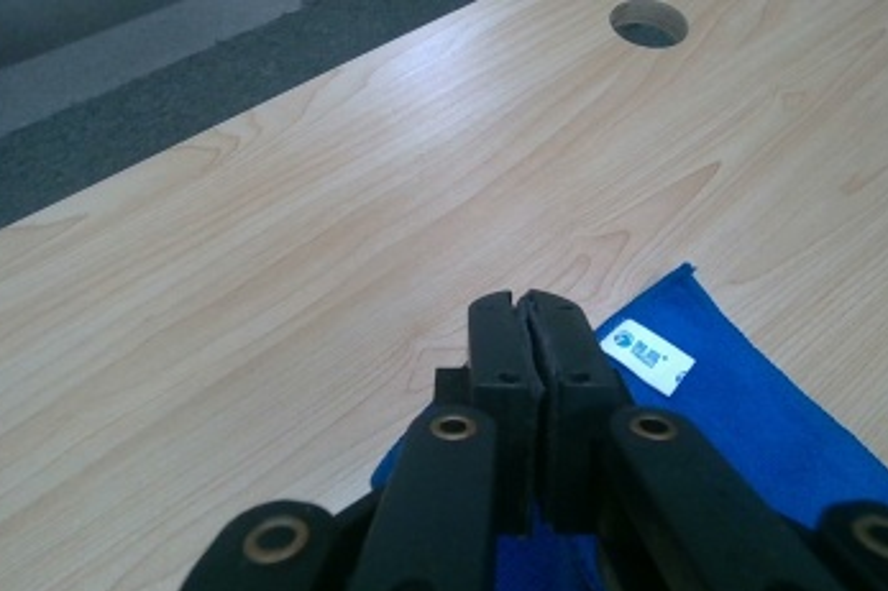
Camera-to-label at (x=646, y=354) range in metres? 0.230 metres.
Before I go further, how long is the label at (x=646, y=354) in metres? 0.034 metres.
